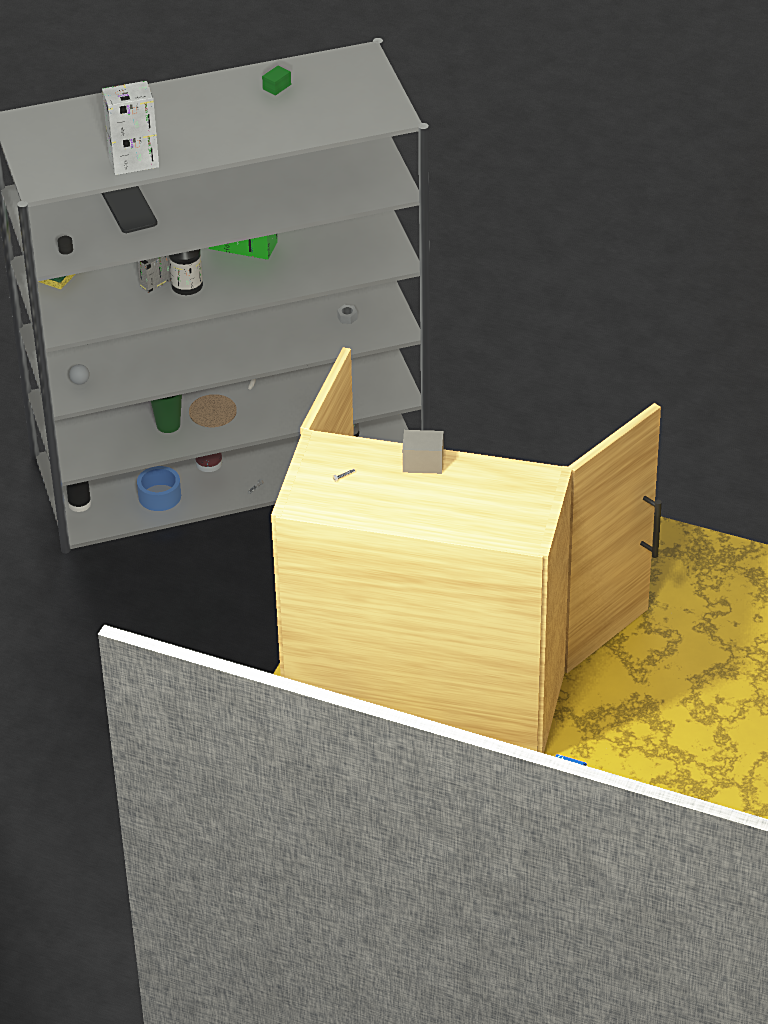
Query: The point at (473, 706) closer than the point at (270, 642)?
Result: Yes
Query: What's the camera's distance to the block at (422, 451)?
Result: Its depth is about 4.68 m.
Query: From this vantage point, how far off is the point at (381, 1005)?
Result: The point at (381, 1005) sits about 4.61 m away.
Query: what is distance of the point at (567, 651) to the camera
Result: That's 4.99 m.
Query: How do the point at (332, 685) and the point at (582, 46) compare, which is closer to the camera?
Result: That's the point at (332, 685).
